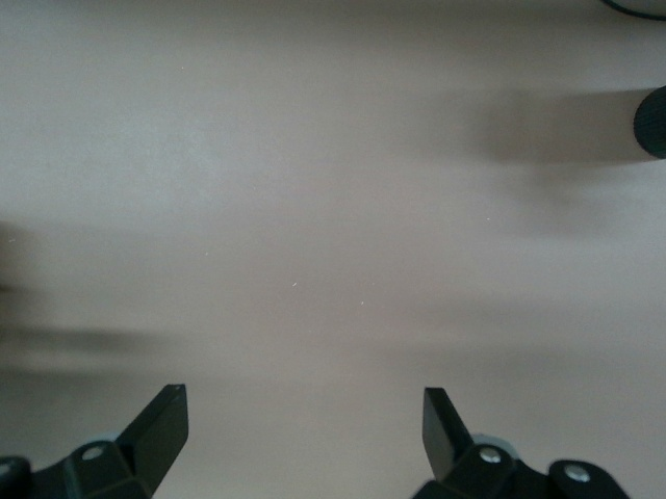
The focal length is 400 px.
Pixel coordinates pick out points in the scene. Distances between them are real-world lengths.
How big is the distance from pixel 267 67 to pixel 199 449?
1.846 ft

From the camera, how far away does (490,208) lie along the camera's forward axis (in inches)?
22.01

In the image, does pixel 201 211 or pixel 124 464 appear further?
pixel 201 211

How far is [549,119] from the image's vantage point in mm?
547

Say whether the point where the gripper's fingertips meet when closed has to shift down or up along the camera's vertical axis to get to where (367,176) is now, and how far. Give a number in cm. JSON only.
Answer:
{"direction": "up", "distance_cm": 16.3}

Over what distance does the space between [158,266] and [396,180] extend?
35.9 centimetres

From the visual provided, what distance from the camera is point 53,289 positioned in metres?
0.579

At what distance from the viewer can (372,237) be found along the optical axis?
56.5cm

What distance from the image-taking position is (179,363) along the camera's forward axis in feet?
1.924

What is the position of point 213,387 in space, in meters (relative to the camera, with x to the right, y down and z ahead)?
(-0.179, 0.200, 0.589)

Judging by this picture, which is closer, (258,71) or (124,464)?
(124,464)

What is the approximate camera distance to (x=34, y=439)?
60.1 centimetres

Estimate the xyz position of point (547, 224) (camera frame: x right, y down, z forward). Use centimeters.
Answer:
(29.7, -3.8, 56.0)

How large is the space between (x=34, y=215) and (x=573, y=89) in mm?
774

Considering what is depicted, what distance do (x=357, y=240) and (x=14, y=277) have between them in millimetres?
500

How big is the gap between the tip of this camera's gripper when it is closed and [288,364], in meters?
0.437

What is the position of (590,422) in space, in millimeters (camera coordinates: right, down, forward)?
(373, 252, 584)

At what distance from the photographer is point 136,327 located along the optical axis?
1.912 feet

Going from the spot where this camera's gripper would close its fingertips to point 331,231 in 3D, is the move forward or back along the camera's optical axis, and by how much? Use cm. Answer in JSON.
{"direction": "forward", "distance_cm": 40.1}

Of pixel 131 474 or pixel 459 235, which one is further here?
pixel 459 235

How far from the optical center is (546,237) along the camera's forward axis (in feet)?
1.842

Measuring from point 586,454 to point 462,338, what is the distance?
0.258 metres

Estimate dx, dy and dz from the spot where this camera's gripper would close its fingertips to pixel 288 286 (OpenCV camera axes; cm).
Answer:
(-5.6, -1.0, 40.9)

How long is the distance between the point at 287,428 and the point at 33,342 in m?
0.395

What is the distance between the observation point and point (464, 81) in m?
0.544
